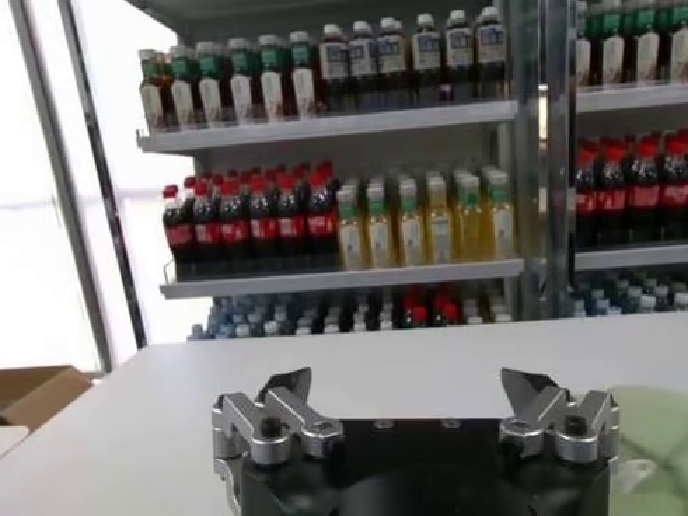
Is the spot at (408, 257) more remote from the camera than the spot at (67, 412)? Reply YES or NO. YES
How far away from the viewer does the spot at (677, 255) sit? The spot at (677, 255) appears at a camera distance of 101.2 cm.
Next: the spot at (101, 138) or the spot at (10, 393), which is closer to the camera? Checking the spot at (101, 138) against the spot at (10, 393), the one with less depth is the spot at (101, 138).
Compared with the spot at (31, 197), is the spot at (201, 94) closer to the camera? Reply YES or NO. YES
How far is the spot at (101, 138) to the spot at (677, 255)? The distance from the spot at (101, 138) to the spot at (677, 255) is 132.8 cm.
